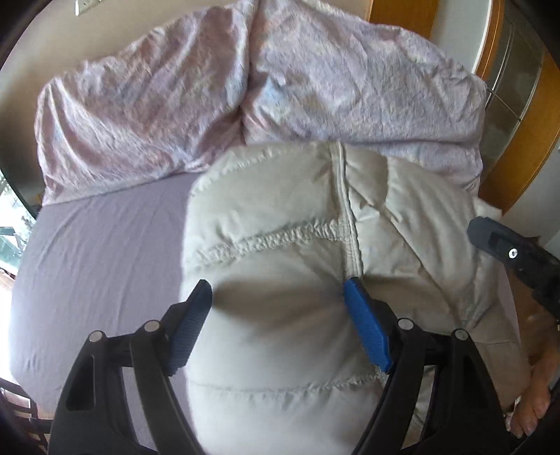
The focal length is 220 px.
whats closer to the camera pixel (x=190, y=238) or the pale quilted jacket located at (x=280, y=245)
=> The pale quilted jacket located at (x=280, y=245).
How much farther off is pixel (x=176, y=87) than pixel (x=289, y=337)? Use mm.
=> About 168 millimetres.
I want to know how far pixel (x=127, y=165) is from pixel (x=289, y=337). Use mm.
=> About 414 millimetres.
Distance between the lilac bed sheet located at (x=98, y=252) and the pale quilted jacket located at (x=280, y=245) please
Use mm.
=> About 337 millimetres.
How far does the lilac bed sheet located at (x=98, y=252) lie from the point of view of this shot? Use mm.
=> About 268 millimetres.
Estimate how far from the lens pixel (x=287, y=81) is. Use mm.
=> About 297 millimetres.
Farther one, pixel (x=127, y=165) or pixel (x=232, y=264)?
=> Pixel (x=127, y=165).
